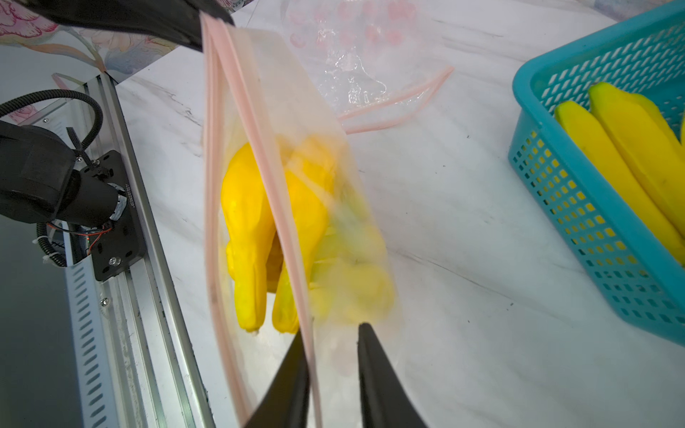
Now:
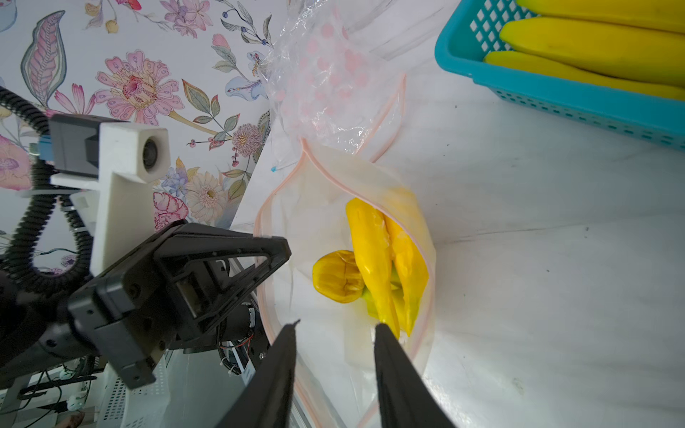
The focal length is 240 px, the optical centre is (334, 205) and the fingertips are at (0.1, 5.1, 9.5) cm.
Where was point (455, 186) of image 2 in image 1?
[431, 207]
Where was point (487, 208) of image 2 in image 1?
[448, 243]
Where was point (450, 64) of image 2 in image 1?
[524, 96]
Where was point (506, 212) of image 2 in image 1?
[461, 256]
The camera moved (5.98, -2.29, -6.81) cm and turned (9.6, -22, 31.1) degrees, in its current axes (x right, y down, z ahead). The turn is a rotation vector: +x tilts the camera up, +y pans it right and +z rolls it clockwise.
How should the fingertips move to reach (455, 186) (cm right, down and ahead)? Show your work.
Same point in image 1: (431, 207)
Lens distortion: small
Corrected for the turn = (431, 207) rotated by (-9.6, 22, -31.1) degrees = (553, 158)
Disparity in x = 553 - 455 = 98 px
Pixels from centre = 553 - 334 = 219 px
Depth = (focal length * move right - pixels from centre * move ahead) / disparity = (240 * 5.98 - 219 * (-6.81)) / 98 = (1435.2 - (-1491.39)) / 98 = 2926.59 / 98 = 29.9 cm
Right of the camera: about 15.0 cm
Down from the camera: about -2.2 cm
Offset = (right, down, depth) - fingertips = (15.0, -2.2, 29.9) - (0.1, 5.1, 9.5) = (14.9, -7.3, 20.4) cm
Between the fingers? no
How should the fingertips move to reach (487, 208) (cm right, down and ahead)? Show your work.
Same point in image 1: (448, 243)
Lens distortion: small
Corrected for the turn = (448, 243) rotated by (-9.6, 22, -31.1) degrees = (613, 184)
Disparity in x = 613 - 487 = 126 px
Pixels from centre = 613 - 334 = 279 px
Depth = (focal length * move right - pixels from centre * move ahead) / disparity = (240 * 5.98 - 279 * (-6.81)) / 126 = (1435.2 - (-1899.99)) / 126 = 3335.19 / 126 = 26.5 cm
Right of the camera = (x - centre x) * depth / focal length = (487 - 334) * 26.5 / 240 = 16.9 cm
Down from the camera = (y - centre y) * depth / focal length = (208 - 205) * 26.5 / 240 = 0.3 cm
Offset = (right, down, depth) - fingertips = (16.9, 0.3, 26.5) - (0.1, 5.1, 9.5) = (16.8, -4.8, 17.0) cm
Between the fingers? no
